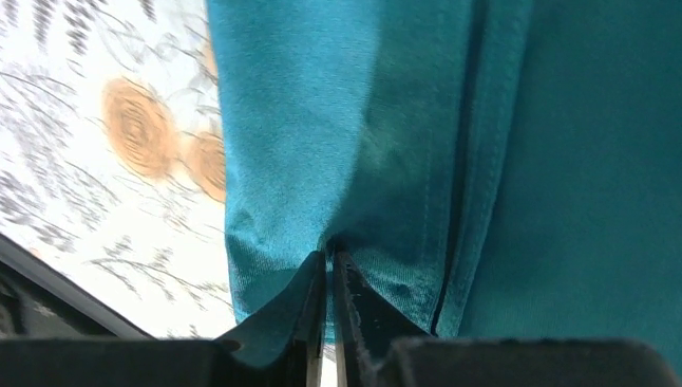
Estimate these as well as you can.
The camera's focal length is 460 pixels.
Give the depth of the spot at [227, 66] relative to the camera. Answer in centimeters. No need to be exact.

13 cm.

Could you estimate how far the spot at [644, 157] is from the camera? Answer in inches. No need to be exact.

4 in.

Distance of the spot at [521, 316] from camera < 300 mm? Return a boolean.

True

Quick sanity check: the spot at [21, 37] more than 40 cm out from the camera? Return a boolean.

False

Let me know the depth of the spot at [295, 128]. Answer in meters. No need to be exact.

0.13 m.

